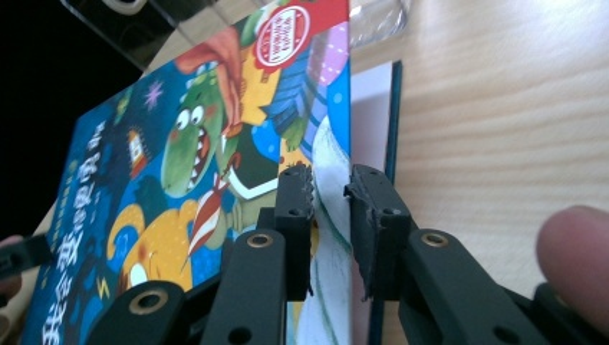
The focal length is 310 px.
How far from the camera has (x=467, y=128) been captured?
138mm

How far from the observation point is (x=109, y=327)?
0.158 feet

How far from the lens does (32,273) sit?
343 millimetres

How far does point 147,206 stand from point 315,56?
0.417 ft

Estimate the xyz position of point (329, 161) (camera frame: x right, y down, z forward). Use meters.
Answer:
(0.008, -0.003, 0.100)

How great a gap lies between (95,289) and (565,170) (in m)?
0.241

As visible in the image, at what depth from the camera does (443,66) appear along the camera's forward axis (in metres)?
0.166

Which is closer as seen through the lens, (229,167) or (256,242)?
(256,242)

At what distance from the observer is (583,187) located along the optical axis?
10.2 cm

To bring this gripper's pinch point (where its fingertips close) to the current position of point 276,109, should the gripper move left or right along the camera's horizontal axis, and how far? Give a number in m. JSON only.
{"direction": "left", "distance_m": 0.020}

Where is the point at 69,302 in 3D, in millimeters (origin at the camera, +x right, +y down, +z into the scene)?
(-152, 84, 201)

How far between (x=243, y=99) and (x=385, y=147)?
0.075 meters

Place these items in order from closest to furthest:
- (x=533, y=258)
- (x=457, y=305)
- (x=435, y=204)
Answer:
(x=457, y=305), (x=533, y=258), (x=435, y=204)

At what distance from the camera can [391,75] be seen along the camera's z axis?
18.5 cm

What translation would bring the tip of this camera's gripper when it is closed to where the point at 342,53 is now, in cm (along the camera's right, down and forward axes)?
(0.5, -5.0, 0.1)

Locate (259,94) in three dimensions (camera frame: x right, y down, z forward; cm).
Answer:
(-2.1, -3.6, 14.4)

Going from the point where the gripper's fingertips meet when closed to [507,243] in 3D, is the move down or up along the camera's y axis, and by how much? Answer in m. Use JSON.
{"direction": "down", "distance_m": 0.018}

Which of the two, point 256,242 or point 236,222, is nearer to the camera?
point 256,242

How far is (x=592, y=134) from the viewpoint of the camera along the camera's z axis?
0.359 feet

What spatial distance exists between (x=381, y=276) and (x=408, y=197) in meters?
0.071

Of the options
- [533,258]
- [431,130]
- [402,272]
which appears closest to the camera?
[402,272]

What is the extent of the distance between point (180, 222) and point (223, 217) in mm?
40

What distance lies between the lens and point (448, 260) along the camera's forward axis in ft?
0.202

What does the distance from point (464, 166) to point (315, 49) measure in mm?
78

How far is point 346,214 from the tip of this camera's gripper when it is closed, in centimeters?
2.3

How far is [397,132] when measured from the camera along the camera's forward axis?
0.159 m
